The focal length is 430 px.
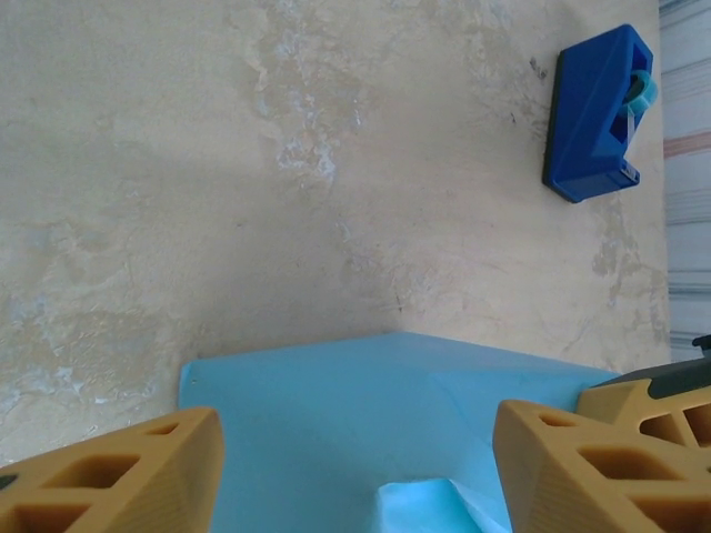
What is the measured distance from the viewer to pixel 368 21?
0.301 meters

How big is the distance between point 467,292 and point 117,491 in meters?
0.319

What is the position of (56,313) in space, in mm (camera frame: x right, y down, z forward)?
(-131, 22, 191)

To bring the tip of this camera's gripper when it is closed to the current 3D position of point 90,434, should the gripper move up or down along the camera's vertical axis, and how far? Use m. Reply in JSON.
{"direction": "down", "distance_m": 0.044}

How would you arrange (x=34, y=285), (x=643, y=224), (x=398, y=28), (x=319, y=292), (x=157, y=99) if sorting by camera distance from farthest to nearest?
(x=643, y=224)
(x=398, y=28)
(x=319, y=292)
(x=157, y=99)
(x=34, y=285)

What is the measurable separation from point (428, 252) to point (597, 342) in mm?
280

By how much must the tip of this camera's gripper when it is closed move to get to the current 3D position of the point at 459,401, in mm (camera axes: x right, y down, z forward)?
(35, 12, 50)

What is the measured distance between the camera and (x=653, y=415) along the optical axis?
0.128 m

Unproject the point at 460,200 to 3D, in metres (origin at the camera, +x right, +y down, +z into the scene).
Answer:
(0.089, -0.051, 0.352)

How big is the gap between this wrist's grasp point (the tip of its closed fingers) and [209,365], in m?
0.134

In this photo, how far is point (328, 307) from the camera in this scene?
27.5cm

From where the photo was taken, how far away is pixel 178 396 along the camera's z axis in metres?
0.219

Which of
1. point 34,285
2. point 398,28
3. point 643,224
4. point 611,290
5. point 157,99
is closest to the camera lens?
point 34,285

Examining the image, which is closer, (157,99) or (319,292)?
(157,99)

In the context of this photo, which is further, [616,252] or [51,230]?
[616,252]

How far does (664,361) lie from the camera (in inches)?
23.31

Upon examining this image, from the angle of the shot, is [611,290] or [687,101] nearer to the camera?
[611,290]

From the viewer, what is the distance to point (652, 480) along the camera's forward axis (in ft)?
0.200

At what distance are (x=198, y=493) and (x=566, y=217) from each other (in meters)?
0.456

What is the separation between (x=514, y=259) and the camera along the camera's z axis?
0.393 metres

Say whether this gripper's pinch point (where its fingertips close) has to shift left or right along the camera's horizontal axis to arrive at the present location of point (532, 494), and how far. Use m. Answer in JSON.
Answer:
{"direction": "right", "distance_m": 0.030}

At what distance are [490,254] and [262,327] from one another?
0.706ft

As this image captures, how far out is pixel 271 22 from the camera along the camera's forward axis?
25.7 centimetres

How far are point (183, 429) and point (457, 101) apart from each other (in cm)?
34.0

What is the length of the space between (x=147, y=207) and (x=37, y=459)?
16.5 cm

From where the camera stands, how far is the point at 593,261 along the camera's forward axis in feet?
1.577

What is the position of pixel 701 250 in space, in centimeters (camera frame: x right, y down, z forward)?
(52.1, -2.0, 63.6)
